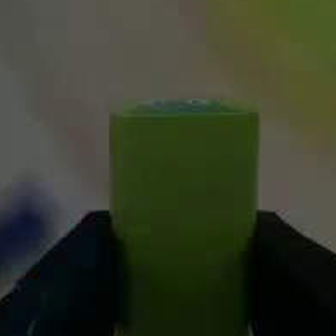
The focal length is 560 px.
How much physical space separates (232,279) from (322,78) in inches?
8.07

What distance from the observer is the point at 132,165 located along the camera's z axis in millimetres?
92

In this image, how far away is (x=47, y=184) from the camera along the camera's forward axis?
0.272 m

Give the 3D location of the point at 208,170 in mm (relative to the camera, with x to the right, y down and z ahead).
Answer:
(6, 0, 91)

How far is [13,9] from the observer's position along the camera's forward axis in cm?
32.9

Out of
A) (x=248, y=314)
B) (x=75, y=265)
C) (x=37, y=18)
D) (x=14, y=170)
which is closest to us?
(x=75, y=265)

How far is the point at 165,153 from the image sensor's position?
0.091 meters

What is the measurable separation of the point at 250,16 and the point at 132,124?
0.754 feet

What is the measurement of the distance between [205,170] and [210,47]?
0.711 ft

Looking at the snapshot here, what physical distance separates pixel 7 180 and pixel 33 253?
0.136ft

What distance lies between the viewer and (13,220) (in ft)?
0.871

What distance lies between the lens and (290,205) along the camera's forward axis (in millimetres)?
254

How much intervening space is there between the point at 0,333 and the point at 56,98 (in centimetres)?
24.4

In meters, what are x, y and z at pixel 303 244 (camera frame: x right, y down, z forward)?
(0.021, 0.012, 0.091)

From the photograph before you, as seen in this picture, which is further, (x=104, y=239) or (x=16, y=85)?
(x=16, y=85)

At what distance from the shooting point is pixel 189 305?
0.095 m

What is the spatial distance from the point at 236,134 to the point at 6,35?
26.2 centimetres

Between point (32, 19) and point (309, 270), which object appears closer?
point (309, 270)

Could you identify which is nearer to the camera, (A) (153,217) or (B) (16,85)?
(A) (153,217)

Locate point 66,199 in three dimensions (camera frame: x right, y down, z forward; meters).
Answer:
(-0.049, 0.015, 0.267)

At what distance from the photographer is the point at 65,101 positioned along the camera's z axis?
29.3cm

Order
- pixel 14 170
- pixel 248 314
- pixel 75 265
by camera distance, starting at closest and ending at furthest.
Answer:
pixel 75 265 < pixel 248 314 < pixel 14 170

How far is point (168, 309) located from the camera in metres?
0.095
